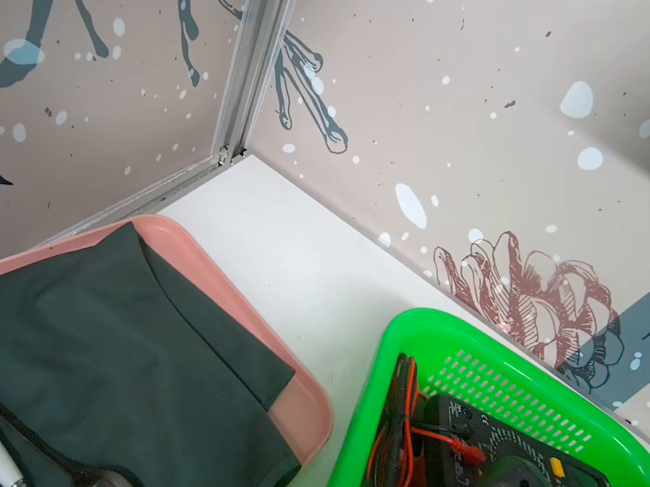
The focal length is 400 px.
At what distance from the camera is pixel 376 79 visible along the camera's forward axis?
523mm

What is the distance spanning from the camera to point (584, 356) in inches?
21.91

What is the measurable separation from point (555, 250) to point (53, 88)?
1.827 feet

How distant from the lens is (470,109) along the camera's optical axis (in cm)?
49.8

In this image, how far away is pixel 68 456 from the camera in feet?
0.794

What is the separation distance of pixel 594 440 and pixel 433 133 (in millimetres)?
344

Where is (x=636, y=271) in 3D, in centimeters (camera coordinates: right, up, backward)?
(35.9, -3.2, -50.1)

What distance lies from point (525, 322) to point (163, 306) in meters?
0.473

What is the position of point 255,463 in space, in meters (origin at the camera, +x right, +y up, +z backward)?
(-0.049, -0.145, -0.273)

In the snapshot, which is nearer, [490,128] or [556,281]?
[490,128]

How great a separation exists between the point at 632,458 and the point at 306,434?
0.873 ft

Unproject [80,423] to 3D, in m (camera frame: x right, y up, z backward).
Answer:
(-0.167, -0.115, -0.257)

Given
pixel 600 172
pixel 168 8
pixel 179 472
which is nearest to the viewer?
pixel 179 472

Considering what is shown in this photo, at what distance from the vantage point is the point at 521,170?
0.503 m

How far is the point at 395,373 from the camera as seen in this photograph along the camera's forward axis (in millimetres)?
308

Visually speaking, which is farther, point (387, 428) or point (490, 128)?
point (490, 128)

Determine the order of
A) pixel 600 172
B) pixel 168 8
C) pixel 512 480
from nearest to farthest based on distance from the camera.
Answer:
1. pixel 512 480
2. pixel 168 8
3. pixel 600 172

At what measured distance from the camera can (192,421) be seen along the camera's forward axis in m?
0.281

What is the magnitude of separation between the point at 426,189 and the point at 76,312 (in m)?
0.428

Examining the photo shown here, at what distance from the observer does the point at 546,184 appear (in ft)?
1.638

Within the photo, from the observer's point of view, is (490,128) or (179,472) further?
(490,128)

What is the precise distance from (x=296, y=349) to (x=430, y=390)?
129 millimetres

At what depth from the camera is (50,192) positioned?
0.377 meters
